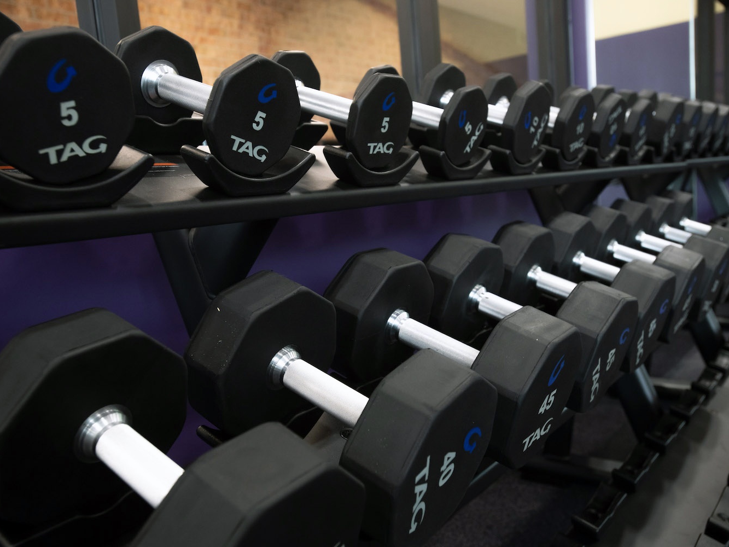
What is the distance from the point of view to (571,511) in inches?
50.5

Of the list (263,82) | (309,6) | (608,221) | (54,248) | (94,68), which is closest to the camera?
(94,68)

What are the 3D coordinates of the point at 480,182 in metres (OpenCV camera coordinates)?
(0.20, -0.15, 0.93)

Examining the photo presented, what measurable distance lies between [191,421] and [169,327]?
0.52 feet

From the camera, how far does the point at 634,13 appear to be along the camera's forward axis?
318 centimetres

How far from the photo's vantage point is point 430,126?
2.88ft

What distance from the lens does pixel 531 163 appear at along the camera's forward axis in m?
1.05

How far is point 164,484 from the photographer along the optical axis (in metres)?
0.40

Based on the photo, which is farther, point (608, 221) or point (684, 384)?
point (684, 384)

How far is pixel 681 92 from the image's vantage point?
352 cm

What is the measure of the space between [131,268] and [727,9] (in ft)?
15.9

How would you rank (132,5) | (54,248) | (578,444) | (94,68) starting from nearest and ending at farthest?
(94,68)
(54,248)
(132,5)
(578,444)

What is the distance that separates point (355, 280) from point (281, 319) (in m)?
0.18

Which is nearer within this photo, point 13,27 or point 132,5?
point 13,27

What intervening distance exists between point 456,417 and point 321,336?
215 millimetres

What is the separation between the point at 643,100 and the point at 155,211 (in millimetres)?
1419

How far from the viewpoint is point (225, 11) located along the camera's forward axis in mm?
3534

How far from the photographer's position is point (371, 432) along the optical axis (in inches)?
19.2

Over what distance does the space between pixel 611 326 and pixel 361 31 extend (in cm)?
399

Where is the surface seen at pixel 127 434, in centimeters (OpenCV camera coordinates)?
(-20, 14, 46)

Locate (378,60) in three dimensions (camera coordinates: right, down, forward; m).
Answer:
(0.12, -1.74, 4.45)

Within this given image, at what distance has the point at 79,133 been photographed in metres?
0.43
